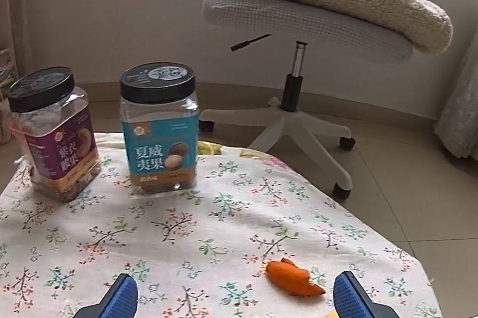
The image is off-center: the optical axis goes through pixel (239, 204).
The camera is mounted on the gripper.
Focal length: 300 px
Q: Give me the signed offset of the small orange scrap from the camera along each of the axes x right, y up, z backward, in cm.
A: (5.4, -7.8, -30.9)
Q: The camera defines the axes x right, y up, z backward. What's the position of the teal label relative to it in cm?
A: (-9.2, 6.7, -35.0)
